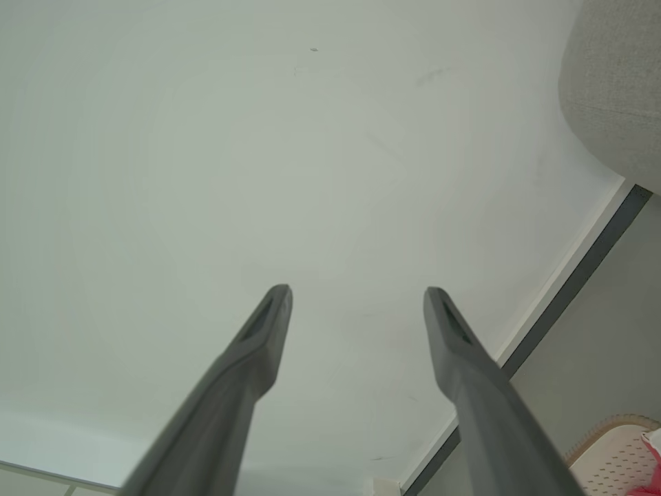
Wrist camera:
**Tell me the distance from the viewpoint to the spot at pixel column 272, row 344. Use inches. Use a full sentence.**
The image puts the spot at pixel column 272, row 344 at a depth of 3.5 in.

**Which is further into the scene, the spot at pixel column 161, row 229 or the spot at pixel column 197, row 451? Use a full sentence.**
Of the spot at pixel column 161, row 229 and the spot at pixel column 197, row 451, the more distant from the viewpoint is the spot at pixel column 161, row 229.

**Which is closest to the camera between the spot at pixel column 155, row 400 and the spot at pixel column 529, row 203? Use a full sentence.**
Between the spot at pixel column 155, row 400 and the spot at pixel column 529, row 203, the one that comes first in depth is the spot at pixel column 529, row 203.

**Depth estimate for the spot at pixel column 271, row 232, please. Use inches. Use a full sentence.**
The distance between the lens and the spot at pixel column 271, row 232 is 24.1 in.

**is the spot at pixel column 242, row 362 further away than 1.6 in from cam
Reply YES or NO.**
YES

